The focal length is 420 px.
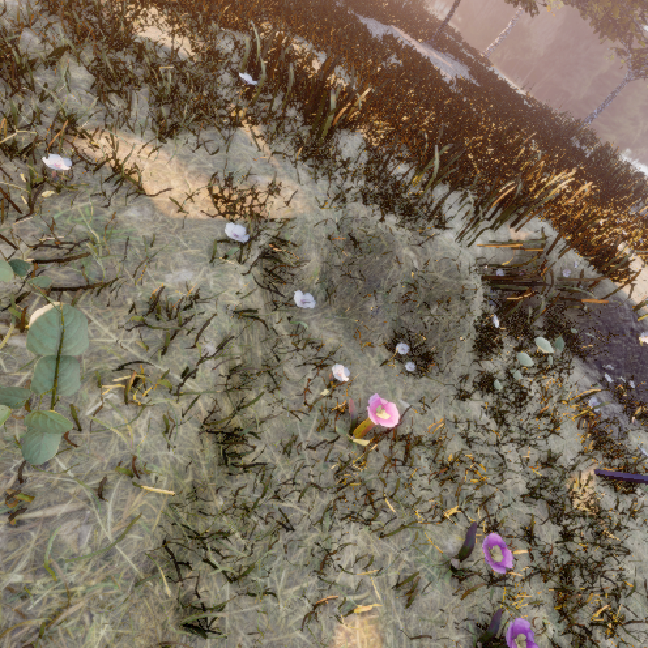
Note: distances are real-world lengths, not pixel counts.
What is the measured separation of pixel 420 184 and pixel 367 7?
14.8 m

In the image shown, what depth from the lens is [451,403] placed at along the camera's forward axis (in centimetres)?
577

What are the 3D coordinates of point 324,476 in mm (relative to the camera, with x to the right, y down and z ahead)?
(29, 1628, 4579)

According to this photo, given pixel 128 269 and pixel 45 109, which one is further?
pixel 45 109

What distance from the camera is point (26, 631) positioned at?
220 cm

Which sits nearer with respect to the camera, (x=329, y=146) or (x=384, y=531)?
(x=384, y=531)

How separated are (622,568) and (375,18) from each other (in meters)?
21.7

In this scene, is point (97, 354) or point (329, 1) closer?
point (97, 354)

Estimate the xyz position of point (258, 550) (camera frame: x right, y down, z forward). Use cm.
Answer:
(-57, 203, 390)

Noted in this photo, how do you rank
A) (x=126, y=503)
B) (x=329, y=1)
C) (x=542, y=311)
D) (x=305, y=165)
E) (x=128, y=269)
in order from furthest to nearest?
(x=329, y=1)
(x=542, y=311)
(x=305, y=165)
(x=128, y=269)
(x=126, y=503)

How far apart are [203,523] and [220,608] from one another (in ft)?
2.16

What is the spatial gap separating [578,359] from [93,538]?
9570 millimetres

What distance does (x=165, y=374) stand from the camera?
10.1 ft

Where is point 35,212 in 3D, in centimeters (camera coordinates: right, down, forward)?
(-247, -98, 378)

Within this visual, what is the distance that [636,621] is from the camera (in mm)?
4781

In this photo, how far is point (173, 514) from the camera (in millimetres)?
3011

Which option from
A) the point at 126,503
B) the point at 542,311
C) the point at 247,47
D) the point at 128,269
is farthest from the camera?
the point at 542,311

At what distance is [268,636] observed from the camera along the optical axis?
351 centimetres

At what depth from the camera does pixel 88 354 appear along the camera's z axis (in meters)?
3.20

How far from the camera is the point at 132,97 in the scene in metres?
5.56

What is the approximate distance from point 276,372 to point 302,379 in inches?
17.2

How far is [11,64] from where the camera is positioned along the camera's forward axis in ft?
15.1

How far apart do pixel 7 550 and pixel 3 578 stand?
0.42 ft
